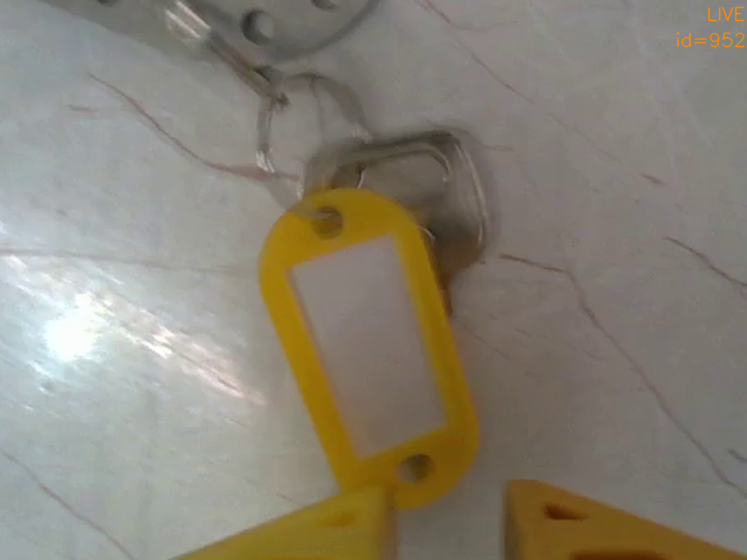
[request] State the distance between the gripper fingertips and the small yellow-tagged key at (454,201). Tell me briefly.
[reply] Approximately 0.046 m.
